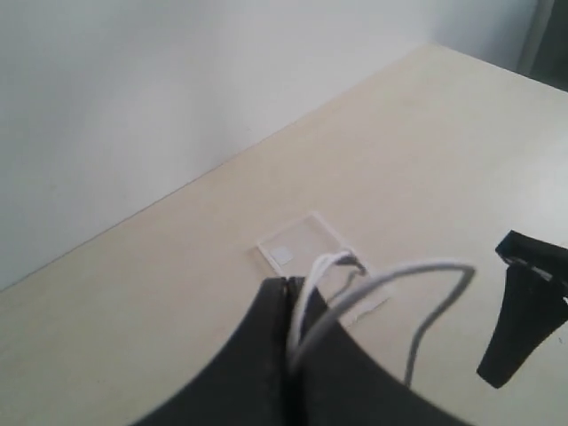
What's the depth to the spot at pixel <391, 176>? I'd estimate 75.9 centimeters.
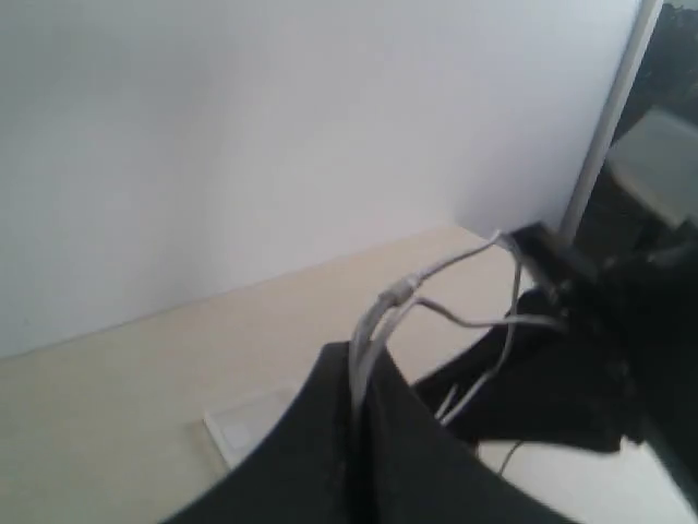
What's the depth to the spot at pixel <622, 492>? I'd estimate 57.2 centimeters.
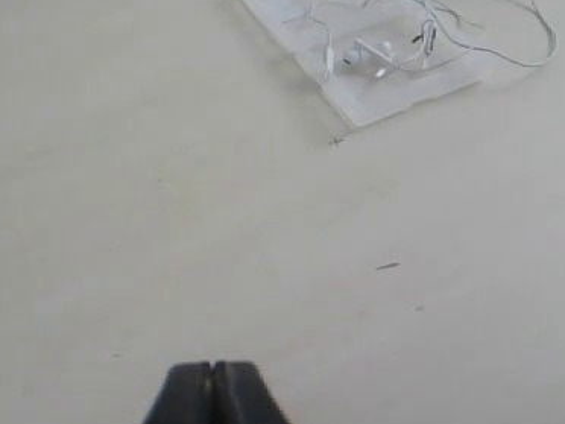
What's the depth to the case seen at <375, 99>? I'd estimate 53.7 centimeters.
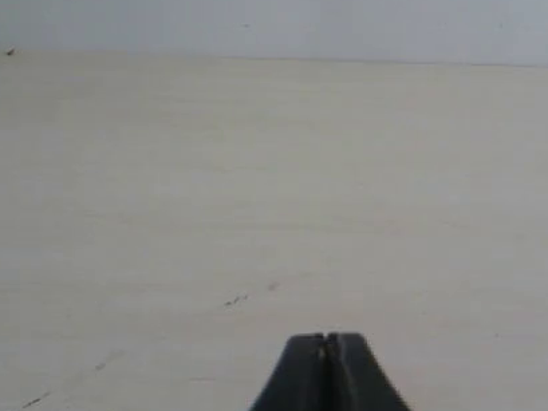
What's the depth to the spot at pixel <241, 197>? I'd estimate 46.7 centimeters.
